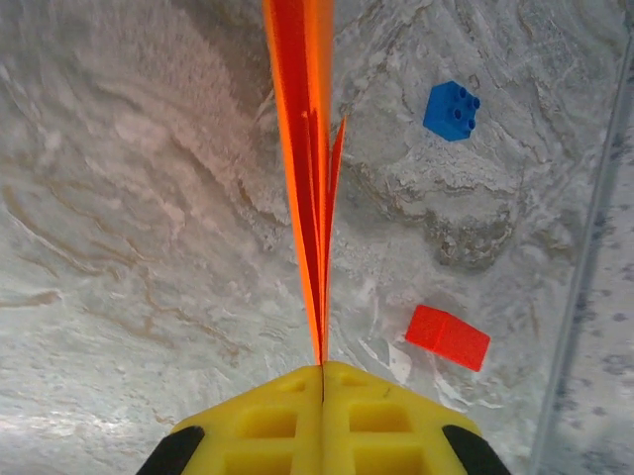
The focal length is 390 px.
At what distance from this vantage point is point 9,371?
0.552 feet

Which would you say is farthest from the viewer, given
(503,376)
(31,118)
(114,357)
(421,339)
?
(503,376)

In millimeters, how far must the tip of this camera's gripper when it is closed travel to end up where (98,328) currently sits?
141

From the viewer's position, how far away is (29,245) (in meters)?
0.17

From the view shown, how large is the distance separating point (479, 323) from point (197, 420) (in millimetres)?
325

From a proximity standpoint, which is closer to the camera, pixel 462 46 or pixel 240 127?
pixel 240 127

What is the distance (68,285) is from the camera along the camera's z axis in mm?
178

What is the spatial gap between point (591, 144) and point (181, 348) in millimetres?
469

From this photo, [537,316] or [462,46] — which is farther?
[537,316]

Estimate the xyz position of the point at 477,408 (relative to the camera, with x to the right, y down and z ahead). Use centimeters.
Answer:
(14.6, 15.6, 35.1)

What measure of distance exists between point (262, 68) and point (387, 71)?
0.313ft

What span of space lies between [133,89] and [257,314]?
0.445 feet

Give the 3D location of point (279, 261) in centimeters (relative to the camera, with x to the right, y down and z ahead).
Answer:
(-2.3, 1.4, 23.4)

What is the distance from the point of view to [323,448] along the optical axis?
59mm

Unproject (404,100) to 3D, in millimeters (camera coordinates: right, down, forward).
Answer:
(62, -99, 278)

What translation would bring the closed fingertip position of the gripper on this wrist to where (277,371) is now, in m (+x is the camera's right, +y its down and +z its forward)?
(-0.026, 0.047, 0.146)

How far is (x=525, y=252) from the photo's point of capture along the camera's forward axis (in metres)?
0.37

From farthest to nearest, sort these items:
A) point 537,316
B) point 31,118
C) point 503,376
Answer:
point 537,316 → point 503,376 → point 31,118

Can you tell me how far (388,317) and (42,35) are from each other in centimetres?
25.5

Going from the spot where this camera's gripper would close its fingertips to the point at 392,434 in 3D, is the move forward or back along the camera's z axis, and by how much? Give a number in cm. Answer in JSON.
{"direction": "back", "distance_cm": 3.2}

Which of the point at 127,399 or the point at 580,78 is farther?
the point at 580,78

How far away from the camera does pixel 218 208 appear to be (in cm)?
21.2

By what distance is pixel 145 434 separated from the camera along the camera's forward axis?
0.20m

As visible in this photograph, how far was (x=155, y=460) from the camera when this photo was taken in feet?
0.18

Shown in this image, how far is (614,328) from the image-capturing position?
1.542 feet

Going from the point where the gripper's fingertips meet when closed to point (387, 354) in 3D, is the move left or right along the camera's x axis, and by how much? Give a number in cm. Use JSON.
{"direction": "right", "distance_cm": 5.0}

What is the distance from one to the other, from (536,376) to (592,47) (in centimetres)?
35.9
